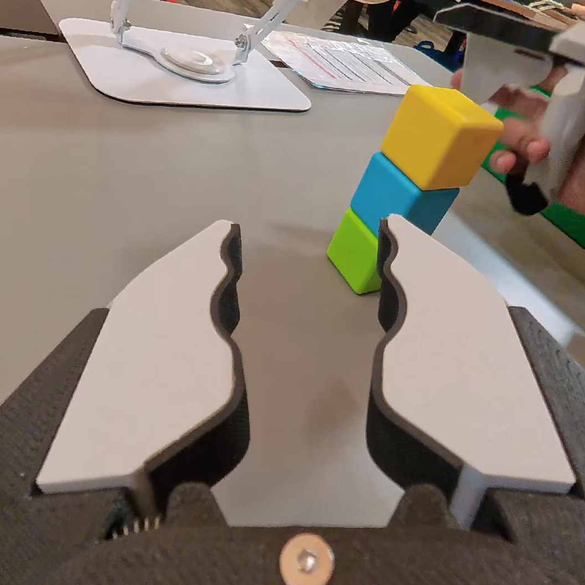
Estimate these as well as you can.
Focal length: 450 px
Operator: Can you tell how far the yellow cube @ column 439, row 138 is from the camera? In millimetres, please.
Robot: 220 millimeters
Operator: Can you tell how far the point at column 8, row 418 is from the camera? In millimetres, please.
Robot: 75 millimeters
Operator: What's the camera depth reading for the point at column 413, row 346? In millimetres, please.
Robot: 84 millimeters
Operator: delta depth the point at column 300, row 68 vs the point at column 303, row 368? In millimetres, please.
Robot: 320 millimeters
